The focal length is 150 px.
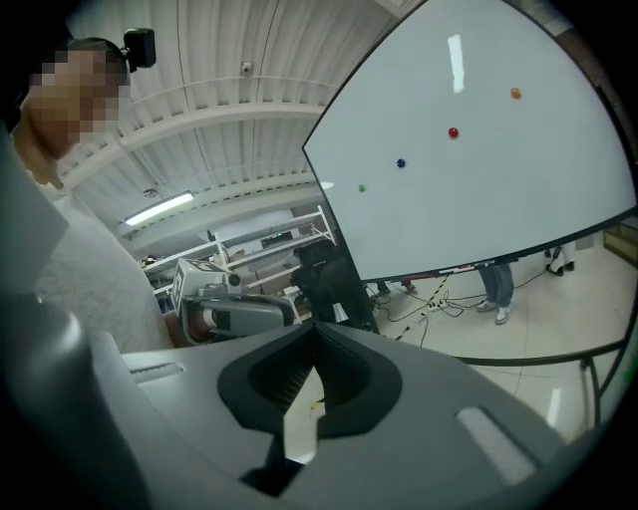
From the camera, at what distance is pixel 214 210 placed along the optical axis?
2596 millimetres

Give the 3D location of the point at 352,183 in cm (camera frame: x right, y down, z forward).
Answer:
(15.9, -32.7, 67.0)

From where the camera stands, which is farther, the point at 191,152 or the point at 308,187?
the point at 308,187

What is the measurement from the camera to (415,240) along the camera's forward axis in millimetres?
519

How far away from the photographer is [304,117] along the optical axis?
1.53 m

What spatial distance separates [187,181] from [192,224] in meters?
0.94

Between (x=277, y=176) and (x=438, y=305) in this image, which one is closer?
(x=438, y=305)

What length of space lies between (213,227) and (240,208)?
0.74 m

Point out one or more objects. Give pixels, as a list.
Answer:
- red magnet (454,132)

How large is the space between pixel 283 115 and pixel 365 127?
1548 mm

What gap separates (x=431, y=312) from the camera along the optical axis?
1.36 m

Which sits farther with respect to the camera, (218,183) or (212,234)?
(212,234)

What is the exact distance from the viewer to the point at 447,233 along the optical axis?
1.371ft

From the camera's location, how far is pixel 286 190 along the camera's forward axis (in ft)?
10.85

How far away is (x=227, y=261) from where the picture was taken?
2167 millimetres

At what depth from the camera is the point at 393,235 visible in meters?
0.59

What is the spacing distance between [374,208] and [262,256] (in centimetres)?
234.1

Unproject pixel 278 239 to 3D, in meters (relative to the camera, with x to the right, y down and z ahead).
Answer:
(-1.415, -0.450, 5.162)
